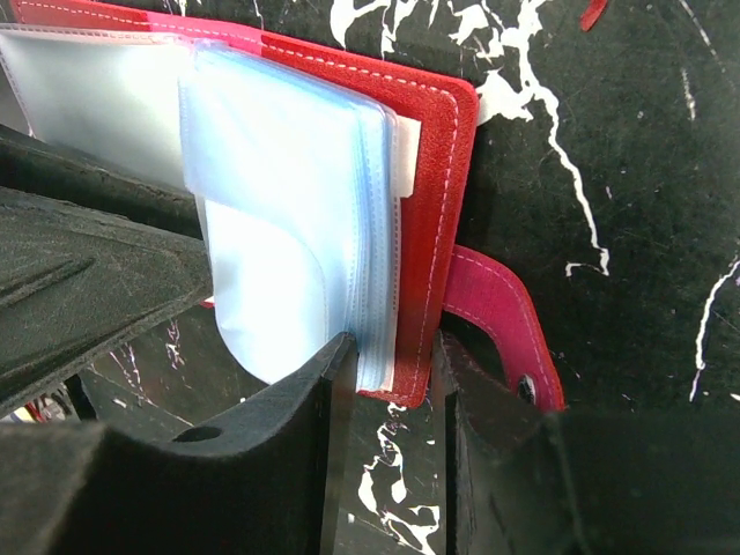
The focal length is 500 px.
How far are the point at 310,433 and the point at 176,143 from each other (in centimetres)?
10.7

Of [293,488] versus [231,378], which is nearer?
[293,488]

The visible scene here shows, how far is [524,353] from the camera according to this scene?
12.2 centimetres

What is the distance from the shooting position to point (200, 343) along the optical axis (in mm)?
227

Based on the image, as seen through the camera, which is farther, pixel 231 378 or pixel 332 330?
pixel 231 378

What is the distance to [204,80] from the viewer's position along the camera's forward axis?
13.6 cm

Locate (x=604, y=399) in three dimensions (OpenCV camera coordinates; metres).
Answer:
(0.063, 0.033, 0.129)

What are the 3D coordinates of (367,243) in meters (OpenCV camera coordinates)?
(0.000, -0.009, 0.132)

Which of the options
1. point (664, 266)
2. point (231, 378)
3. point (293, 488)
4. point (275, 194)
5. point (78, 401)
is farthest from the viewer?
point (78, 401)

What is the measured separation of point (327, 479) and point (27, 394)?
0.082 metres

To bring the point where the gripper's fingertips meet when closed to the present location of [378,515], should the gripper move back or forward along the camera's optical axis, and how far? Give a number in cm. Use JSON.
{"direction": "forward", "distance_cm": 6.9}

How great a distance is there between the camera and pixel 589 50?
9.4 cm

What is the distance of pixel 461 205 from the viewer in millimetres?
125

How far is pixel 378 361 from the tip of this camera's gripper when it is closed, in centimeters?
0.7

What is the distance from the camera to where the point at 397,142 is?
0.394ft

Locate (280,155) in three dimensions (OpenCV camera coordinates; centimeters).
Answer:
(-2.3, -3.1, 13.2)

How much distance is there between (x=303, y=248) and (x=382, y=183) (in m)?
0.034

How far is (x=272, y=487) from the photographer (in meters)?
0.067

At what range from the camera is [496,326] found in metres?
0.130

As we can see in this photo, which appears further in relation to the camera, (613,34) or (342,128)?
(342,128)

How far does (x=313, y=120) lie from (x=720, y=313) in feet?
0.338

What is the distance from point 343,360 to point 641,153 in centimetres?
8.3

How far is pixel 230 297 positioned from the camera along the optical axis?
16.8 cm

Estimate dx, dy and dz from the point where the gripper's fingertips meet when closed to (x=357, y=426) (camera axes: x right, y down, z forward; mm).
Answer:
(-11, 38, 45)

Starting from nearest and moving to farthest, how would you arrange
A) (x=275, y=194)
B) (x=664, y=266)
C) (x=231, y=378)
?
(x=664, y=266) → (x=275, y=194) → (x=231, y=378)

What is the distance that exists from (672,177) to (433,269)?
6.0 centimetres

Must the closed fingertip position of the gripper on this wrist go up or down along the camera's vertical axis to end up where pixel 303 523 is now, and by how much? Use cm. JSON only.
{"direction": "down", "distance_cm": 2.3}
